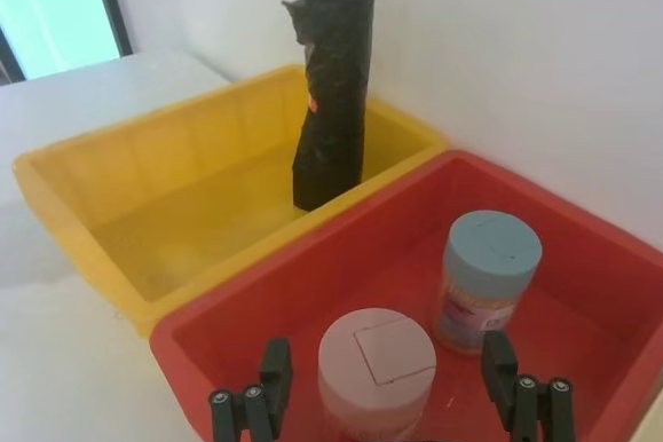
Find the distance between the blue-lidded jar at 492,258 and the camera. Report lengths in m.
0.226 m.
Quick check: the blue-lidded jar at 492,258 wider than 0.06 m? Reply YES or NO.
NO.
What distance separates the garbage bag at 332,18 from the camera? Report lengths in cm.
25.7 cm.
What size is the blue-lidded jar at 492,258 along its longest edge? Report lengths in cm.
8.7 cm.
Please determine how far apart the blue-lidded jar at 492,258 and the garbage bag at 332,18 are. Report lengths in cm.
16.4 cm.
